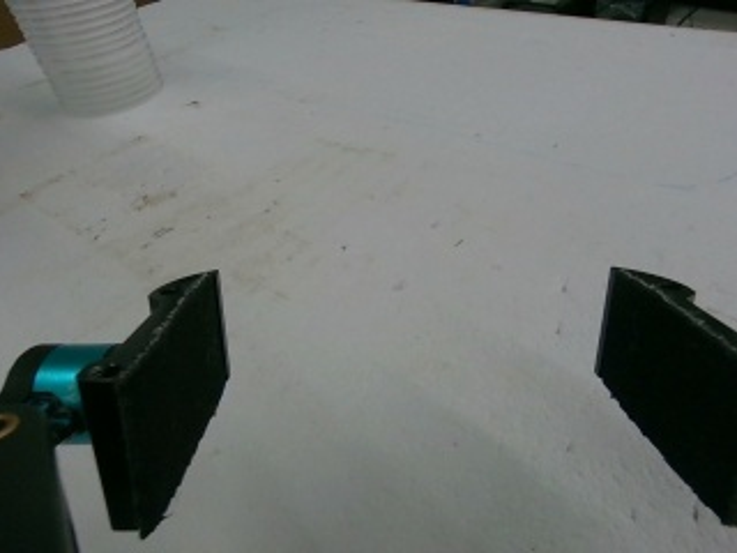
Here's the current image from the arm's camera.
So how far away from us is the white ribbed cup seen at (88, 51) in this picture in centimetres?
Roughly 30.0 cm from the viewpoint.
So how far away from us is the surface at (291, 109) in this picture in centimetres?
Roughly 30.2 cm from the viewpoint.
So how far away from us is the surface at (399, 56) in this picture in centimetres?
Roughly 35.1 cm from the viewpoint.
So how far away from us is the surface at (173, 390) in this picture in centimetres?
Roughly 7.8 cm from the viewpoint.
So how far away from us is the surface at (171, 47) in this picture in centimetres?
Roughly 42.4 cm from the viewpoint.
